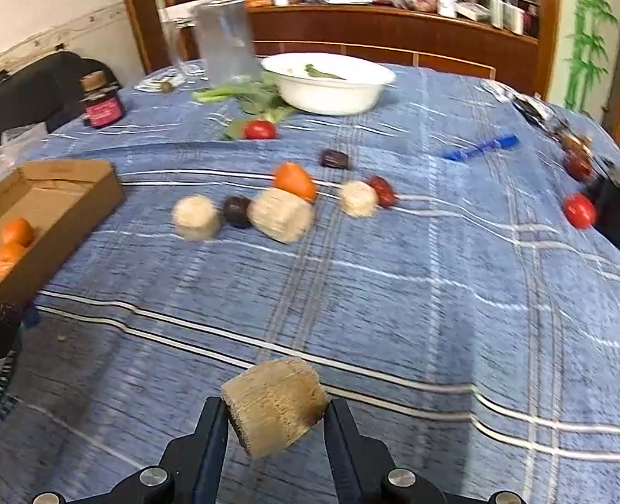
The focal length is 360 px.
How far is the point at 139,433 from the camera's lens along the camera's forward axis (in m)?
0.151

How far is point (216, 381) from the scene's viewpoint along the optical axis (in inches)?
6.87

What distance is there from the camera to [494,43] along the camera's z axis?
710mm

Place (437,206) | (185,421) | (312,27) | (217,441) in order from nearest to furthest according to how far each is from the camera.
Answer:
(217,441) → (185,421) → (437,206) → (312,27)

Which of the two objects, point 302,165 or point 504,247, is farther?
point 302,165

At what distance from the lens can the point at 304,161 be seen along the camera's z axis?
1.046 feet

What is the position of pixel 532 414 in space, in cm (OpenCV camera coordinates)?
(11.9, 7.8, 14.9)

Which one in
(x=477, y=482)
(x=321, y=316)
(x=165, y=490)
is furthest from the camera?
(x=321, y=316)

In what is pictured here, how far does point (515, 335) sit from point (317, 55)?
1.380 ft

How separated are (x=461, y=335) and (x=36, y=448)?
9.90 inches

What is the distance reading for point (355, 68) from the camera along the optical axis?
433mm

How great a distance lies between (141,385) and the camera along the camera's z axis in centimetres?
17.1

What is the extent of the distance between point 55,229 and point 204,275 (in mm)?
134

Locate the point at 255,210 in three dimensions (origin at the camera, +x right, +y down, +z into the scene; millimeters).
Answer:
(-36, -28, 242)

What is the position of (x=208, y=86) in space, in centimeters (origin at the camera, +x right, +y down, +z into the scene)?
(-15.6, -27.6, 53.5)

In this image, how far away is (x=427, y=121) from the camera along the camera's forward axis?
39.4 cm

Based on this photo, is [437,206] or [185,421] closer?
[185,421]

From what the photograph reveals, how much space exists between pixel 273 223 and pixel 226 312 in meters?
0.065

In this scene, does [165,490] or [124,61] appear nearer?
[165,490]

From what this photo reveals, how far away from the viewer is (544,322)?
0.188 metres

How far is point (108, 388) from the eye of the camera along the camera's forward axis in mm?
170

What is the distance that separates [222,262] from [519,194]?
258 millimetres

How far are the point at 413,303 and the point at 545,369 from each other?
3.54 inches
